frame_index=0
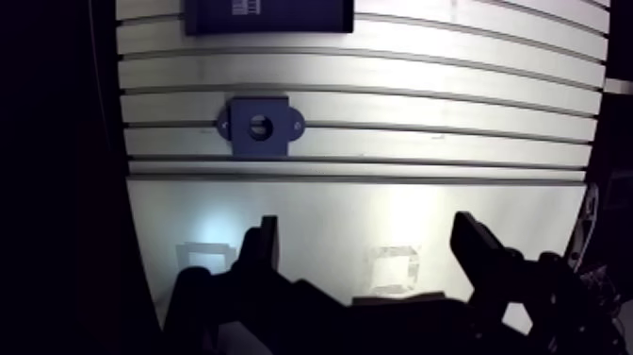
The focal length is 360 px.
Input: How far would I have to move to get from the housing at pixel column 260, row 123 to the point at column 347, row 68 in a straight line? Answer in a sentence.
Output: I'd say 140 mm.
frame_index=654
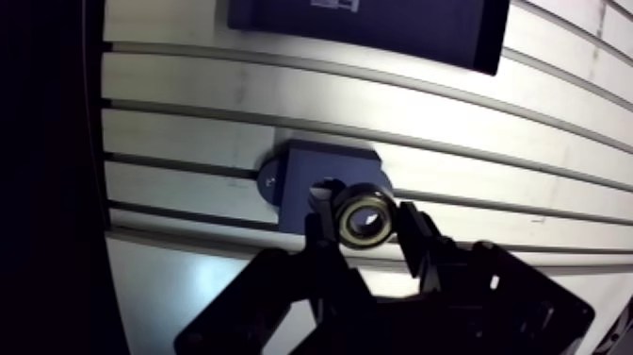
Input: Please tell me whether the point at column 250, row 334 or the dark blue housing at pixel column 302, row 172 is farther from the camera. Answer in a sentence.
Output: My answer is the dark blue housing at pixel column 302, row 172.
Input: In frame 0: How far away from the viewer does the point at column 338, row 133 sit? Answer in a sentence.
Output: That's 494 mm.
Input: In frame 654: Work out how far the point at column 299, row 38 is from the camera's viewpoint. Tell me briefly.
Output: About 266 mm from the camera.
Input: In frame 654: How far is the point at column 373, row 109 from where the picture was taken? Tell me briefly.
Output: 291 mm or so.
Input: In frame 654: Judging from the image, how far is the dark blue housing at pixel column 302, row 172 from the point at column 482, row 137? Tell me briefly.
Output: About 171 mm apart.
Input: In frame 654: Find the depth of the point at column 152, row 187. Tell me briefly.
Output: Approximately 313 mm.
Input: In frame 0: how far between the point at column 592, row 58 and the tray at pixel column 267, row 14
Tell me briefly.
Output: Roughly 546 mm in a straight line.
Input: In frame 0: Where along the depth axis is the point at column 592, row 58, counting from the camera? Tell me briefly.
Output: 450 mm.
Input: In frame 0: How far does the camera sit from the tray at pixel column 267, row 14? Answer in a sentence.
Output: The camera is 425 mm from the tray at pixel column 267, row 14.
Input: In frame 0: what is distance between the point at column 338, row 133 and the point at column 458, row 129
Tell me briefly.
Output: Just about 184 mm.
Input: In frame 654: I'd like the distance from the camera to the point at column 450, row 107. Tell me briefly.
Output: 292 mm, roughly.
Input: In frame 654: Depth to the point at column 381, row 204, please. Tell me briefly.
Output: Roughly 175 mm from the viewpoint.
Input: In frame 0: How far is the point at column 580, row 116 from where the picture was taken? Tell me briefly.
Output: Somewhere near 488 mm.
